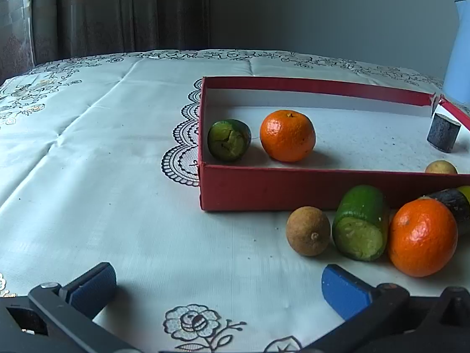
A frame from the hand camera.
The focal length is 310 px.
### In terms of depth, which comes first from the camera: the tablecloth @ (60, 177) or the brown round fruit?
the brown round fruit

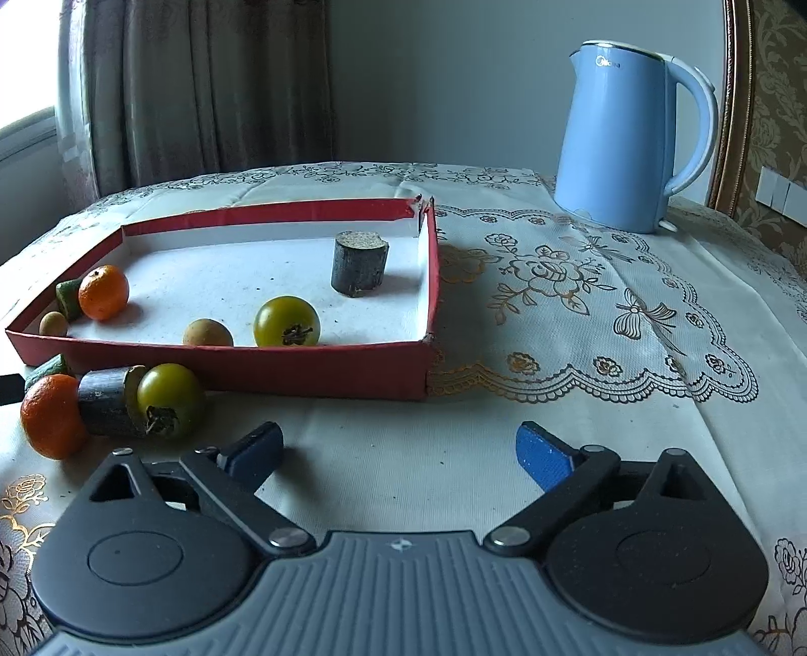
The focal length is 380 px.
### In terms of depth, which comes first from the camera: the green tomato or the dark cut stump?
the green tomato

